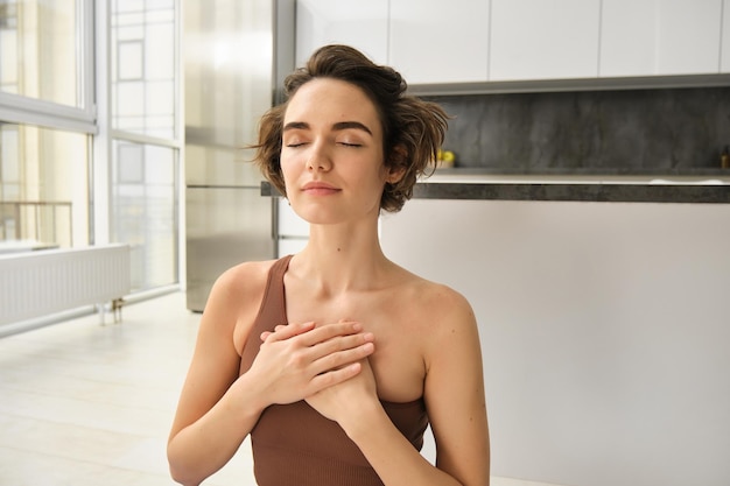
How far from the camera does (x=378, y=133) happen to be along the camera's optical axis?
906 mm

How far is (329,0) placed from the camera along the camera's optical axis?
425cm

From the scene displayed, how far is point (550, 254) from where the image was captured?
151cm

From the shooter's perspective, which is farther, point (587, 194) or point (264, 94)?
point (264, 94)

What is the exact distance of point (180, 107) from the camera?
509cm

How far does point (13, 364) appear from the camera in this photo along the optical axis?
3008mm

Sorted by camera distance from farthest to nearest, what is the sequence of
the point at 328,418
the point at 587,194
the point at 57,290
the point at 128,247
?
the point at 128,247, the point at 57,290, the point at 587,194, the point at 328,418

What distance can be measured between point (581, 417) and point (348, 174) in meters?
1.06

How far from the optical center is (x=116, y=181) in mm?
4551

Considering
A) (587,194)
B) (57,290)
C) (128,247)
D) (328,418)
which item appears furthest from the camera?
(128,247)

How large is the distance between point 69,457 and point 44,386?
2.80 feet

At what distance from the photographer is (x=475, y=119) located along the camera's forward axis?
4383 mm

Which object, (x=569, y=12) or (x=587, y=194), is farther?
(x=569, y=12)

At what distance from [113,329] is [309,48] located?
2.42 metres

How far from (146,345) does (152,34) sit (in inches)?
106

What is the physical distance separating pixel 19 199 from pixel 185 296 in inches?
53.6

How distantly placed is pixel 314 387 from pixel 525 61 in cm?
359

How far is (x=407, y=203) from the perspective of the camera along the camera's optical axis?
5.13 ft

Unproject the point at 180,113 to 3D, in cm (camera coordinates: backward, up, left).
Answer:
(-511, 114, 162)

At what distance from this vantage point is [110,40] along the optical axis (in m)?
4.31

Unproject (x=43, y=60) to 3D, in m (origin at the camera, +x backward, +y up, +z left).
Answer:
(-3.88, 1.22, 2.14)

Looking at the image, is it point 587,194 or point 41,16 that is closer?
point 587,194

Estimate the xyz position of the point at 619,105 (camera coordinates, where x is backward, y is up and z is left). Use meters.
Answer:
(-4.13, 0.98, -1.81)
